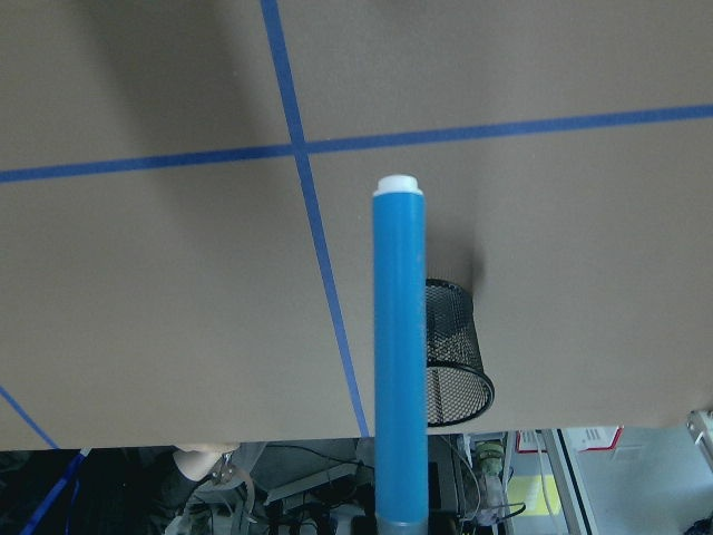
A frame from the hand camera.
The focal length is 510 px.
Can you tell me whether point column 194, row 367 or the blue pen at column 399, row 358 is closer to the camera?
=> The blue pen at column 399, row 358, by the look of it.
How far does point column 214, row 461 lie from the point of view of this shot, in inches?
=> Roughly 40.5 inches from the viewpoint.
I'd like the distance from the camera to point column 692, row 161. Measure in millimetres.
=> About 368 millimetres.
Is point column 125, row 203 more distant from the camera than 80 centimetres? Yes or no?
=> no
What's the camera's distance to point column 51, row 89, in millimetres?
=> Point column 51, row 89 sits about 346 millimetres away.
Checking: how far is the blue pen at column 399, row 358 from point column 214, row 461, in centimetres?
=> Around 101.8 centimetres.
